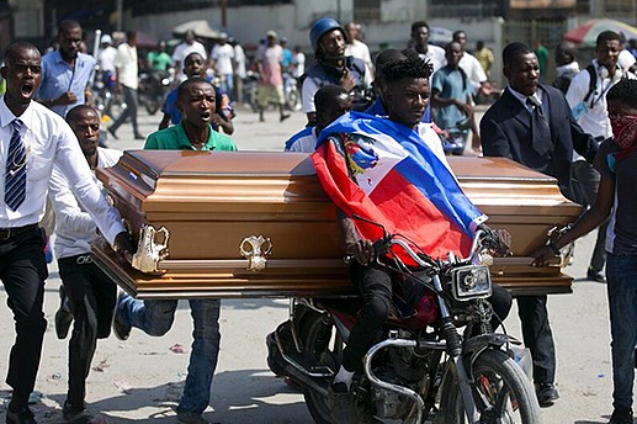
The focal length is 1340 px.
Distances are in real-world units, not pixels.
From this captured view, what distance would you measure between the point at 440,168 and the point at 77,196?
176cm

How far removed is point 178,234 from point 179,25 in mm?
42586

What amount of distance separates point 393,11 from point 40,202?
3857cm

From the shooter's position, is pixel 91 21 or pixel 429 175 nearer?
pixel 429 175

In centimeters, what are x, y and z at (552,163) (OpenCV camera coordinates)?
(135, -28, 767)

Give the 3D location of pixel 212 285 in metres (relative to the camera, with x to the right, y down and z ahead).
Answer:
(-0.47, 0.32, 5.91)

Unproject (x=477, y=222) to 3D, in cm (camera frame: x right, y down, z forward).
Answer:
(70, 5, 584)

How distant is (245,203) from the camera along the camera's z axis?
19.3 ft

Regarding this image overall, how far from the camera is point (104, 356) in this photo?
827 cm

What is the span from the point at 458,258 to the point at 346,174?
63 cm

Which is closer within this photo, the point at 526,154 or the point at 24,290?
the point at 24,290

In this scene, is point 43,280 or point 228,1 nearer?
point 43,280

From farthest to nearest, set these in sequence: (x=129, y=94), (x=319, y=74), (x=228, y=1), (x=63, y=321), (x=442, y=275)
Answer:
(x=228, y=1)
(x=129, y=94)
(x=319, y=74)
(x=63, y=321)
(x=442, y=275)

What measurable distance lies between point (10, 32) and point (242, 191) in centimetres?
4893

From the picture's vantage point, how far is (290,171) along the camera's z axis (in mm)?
6107

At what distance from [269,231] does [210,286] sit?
36 cm

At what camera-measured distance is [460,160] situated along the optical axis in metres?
6.71

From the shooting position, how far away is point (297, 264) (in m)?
6.06

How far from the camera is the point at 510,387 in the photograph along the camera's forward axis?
535cm

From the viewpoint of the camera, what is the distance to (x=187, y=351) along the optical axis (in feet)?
27.5

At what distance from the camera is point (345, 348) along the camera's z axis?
19.4 feet

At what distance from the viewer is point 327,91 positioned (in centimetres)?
744

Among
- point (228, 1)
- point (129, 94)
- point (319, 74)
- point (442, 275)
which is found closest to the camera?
point (442, 275)
